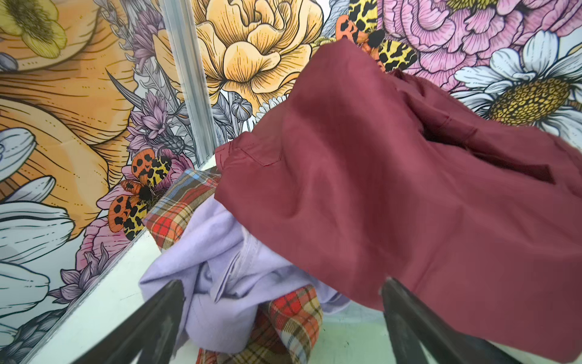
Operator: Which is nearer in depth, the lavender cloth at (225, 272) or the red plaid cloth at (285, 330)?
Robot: The red plaid cloth.
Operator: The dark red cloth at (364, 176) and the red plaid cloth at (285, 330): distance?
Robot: Approximately 4.0in.
